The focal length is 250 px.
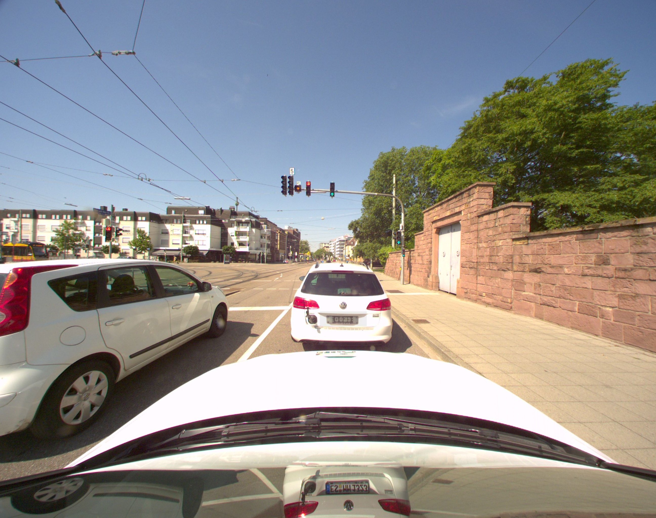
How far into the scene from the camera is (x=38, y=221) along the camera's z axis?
6189cm

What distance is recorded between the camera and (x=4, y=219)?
6196 centimetres

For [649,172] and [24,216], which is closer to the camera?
[649,172]

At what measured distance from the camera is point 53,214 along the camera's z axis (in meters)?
61.7

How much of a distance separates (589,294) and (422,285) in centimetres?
837

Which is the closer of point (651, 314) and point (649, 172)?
point (651, 314)

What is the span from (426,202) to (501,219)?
16915mm

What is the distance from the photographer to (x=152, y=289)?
3251mm

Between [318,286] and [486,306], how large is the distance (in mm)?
5822

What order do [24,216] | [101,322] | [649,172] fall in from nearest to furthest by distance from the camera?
[101,322]
[649,172]
[24,216]

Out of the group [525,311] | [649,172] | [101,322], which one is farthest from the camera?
[649,172]

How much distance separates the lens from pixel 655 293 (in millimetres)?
3555

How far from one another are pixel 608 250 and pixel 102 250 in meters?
79.9

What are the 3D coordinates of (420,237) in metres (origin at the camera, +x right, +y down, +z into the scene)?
(4.77, -1.09, 13.31)

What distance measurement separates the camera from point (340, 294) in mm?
3707

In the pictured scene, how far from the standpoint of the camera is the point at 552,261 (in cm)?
523

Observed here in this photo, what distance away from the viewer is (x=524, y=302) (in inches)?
235

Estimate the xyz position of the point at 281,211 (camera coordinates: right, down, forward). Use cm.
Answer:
(-438, -395, 2107)

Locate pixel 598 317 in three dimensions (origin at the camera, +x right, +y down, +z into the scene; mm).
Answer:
(4667, 1038, 4301)

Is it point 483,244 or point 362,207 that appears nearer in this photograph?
point 483,244

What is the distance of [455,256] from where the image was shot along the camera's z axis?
32.6 feet

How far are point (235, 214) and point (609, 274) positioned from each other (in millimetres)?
80494

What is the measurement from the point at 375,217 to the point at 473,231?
15.4 metres
